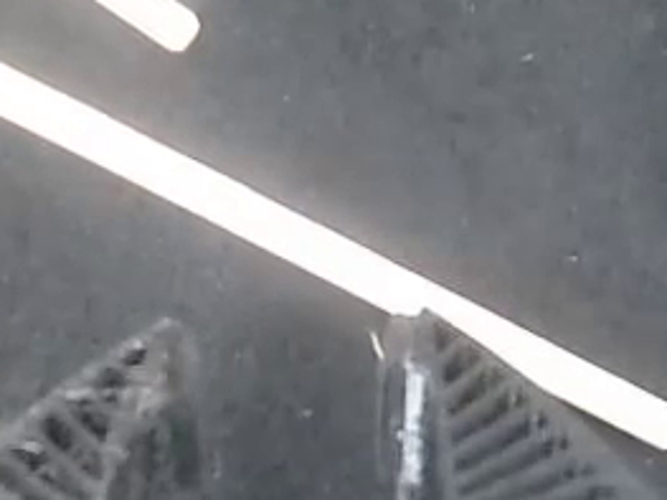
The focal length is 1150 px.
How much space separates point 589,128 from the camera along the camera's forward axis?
0.163 meters

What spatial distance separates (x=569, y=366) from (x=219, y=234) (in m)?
0.050

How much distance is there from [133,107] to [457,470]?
0.070 meters

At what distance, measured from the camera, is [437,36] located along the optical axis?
160 millimetres

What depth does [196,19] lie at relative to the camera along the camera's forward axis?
0.506 ft

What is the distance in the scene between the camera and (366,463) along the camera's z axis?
0.492 ft

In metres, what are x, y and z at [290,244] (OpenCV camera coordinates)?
(-0.006, -0.001, 0.152)

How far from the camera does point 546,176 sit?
6.32 inches

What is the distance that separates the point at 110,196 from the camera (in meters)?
0.149

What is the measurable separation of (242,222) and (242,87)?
0.73 inches

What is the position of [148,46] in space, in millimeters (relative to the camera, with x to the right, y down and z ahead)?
(-25, -27, 152)

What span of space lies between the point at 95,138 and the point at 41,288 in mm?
21

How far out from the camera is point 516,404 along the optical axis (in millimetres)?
116

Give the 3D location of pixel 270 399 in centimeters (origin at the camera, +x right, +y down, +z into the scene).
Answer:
(-0.8, 1.9, 14.9)

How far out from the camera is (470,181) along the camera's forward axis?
158 millimetres

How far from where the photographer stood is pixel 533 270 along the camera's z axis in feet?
0.519

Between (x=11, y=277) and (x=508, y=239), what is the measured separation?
0.066m
